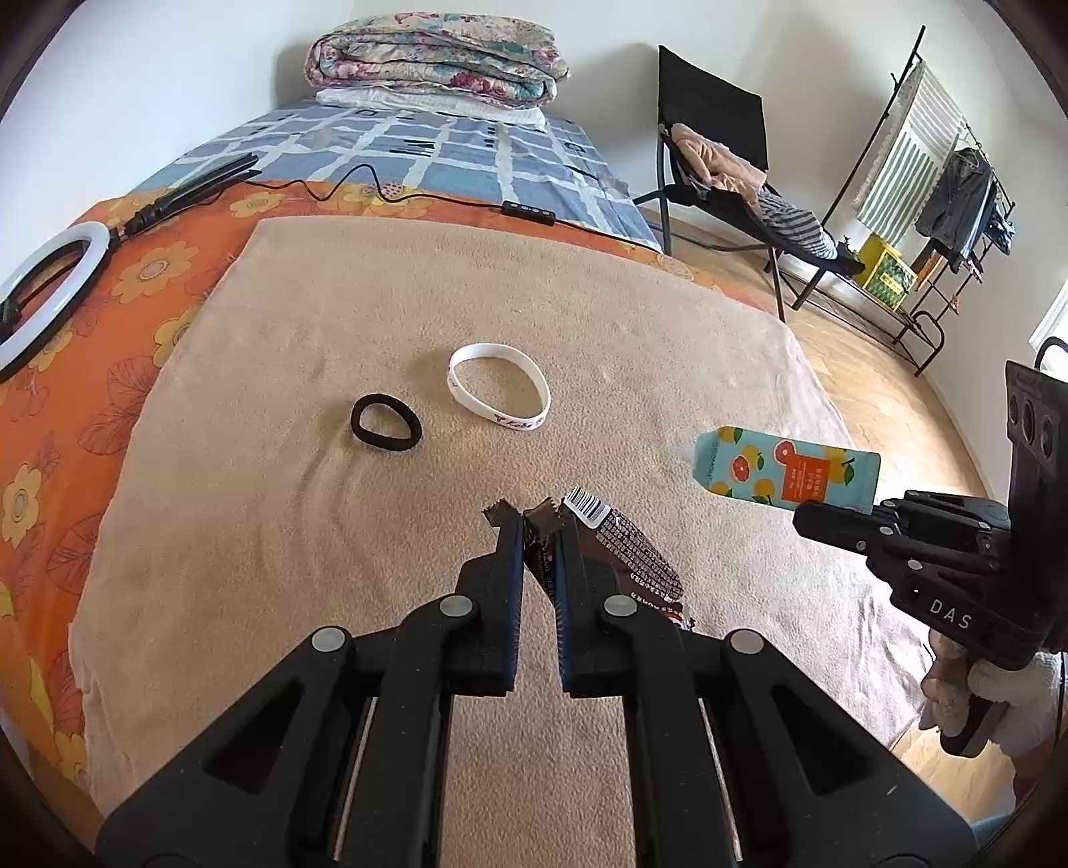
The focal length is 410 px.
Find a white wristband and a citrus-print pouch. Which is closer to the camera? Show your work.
White wristband: at (476, 350), depth ≈ 26.9 cm
Citrus-print pouch: at (735, 462), depth ≈ 19.2 cm
Compare the depths: 19.2 < 26.9
Answer: citrus-print pouch
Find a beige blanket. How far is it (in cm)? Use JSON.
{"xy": [250, 529], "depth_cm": 16.0}
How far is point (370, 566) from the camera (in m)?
0.171
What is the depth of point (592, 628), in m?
0.072
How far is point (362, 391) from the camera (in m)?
0.229
